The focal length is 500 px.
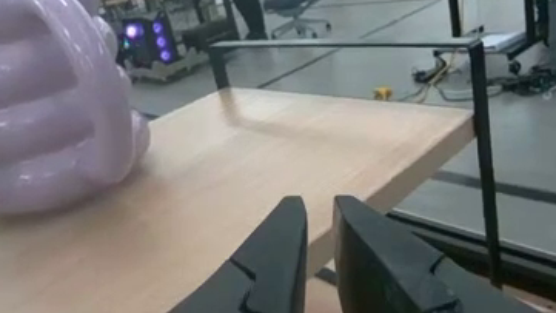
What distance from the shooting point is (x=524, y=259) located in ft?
1.130

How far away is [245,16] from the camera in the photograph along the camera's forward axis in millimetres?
3418

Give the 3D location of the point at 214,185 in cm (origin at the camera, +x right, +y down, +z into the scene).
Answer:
(-2.8, 1.3, 22.4)

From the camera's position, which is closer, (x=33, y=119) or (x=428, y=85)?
(x=33, y=119)

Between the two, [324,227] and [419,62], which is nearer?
[324,227]

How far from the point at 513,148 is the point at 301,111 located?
2.025 m

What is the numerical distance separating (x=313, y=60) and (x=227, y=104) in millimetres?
3319

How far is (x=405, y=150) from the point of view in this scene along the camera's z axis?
0.212 metres

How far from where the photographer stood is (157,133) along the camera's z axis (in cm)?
31.7

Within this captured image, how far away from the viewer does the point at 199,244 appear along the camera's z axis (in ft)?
0.600

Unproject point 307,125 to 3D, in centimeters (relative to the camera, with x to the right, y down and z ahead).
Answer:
(1.5, -1.7, 26.4)

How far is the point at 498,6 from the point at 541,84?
115.2 centimetres

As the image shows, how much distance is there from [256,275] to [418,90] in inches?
112.90

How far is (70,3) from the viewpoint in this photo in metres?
0.171

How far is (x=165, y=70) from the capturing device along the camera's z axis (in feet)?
11.473

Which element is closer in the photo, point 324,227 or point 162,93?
point 324,227

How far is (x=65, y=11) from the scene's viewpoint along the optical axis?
17.0cm

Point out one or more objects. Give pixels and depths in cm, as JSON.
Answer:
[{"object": "purple mug", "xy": [22, 79], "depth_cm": 20.4}]
